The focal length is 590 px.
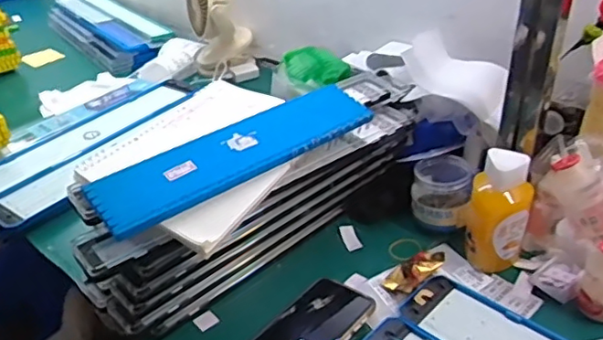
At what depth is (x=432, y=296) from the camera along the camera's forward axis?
2.257 feet

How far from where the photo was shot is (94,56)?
55.97 inches

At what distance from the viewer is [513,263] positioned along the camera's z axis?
743mm

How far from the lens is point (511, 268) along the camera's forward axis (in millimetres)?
740

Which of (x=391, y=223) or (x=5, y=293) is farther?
(x=5, y=293)

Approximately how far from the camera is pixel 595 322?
0.662m

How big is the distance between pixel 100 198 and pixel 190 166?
0.330 ft

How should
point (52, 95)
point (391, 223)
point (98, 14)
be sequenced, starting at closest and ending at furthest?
point (391, 223) < point (52, 95) < point (98, 14)

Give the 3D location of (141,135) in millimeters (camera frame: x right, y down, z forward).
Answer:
(-195, -42, 713)

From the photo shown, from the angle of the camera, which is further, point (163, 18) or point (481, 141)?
point (163, 18)

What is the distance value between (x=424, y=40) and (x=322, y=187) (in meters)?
0.296

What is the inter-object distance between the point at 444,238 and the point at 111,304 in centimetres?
42.7

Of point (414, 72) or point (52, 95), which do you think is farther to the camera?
point (52, 95)

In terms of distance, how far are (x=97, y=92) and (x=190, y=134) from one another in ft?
1.827

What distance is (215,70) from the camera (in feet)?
4.043

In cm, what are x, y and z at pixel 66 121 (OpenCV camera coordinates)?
(-42.1, -8.8, 105.2)

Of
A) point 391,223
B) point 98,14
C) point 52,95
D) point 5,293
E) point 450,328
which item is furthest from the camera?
point 98,14

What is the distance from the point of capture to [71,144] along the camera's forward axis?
101.1 cm

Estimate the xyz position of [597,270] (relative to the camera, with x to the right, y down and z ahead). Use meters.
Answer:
(0.320, 0.109, 0.634)

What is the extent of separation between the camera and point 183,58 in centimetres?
123.4

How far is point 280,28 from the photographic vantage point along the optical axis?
1.255 m

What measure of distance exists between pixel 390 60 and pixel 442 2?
0.420 feet

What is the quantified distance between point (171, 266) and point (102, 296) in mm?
105
